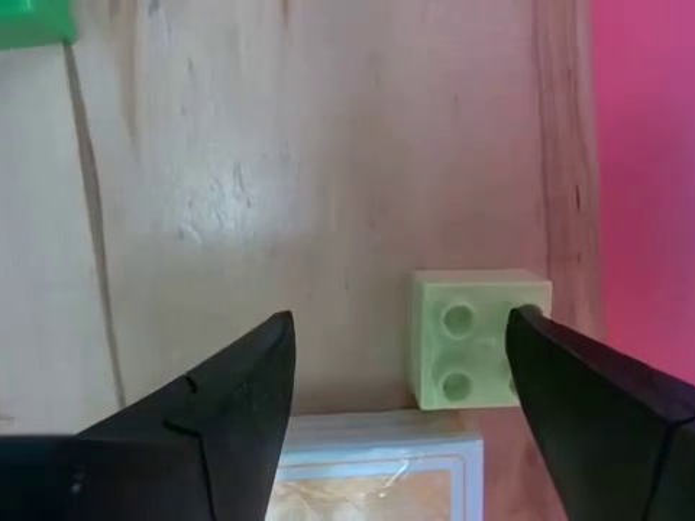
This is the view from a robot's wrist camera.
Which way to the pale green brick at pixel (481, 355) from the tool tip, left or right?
Right.
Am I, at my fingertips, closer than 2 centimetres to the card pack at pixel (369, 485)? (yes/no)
No.
